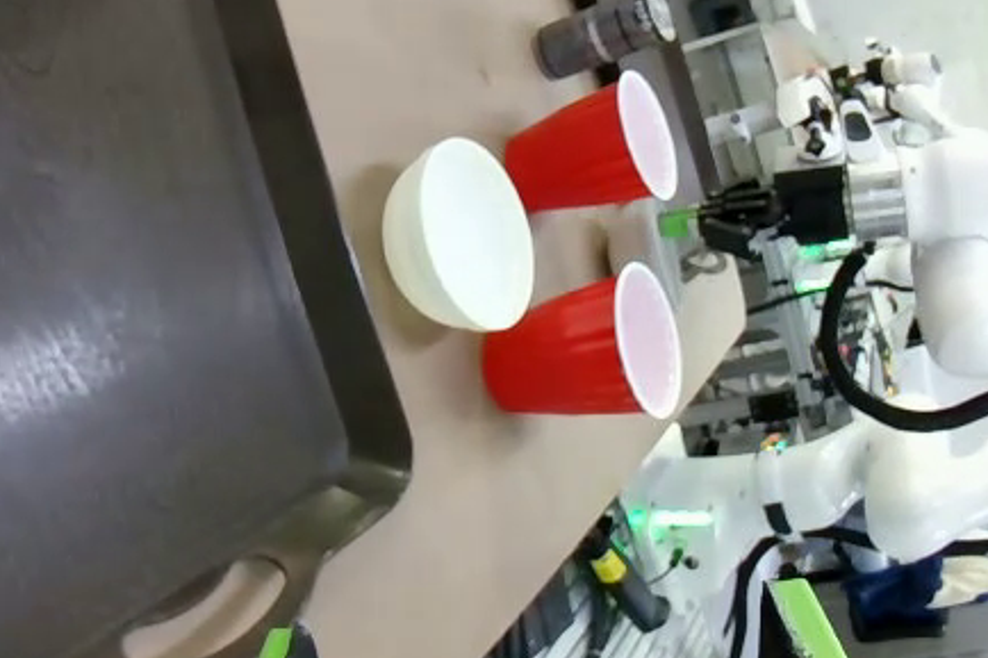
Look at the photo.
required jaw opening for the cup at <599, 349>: 7.7 centimetres.
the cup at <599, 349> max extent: 12.8 centimetres.
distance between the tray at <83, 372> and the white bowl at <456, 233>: 23.4 centimetres.
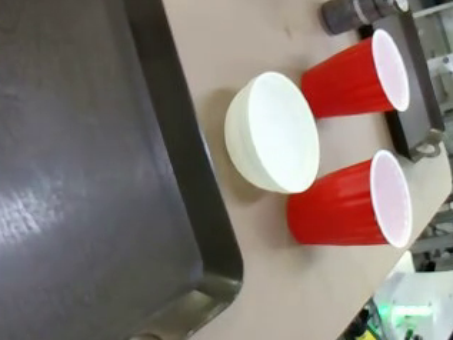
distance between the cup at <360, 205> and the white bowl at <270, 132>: 10.7 centimetres.
